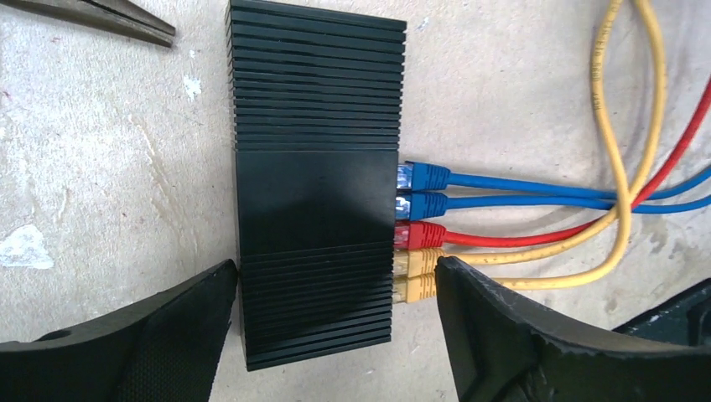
left or right the red plug = Right.
viewer distance to the red plug = 17 cm.
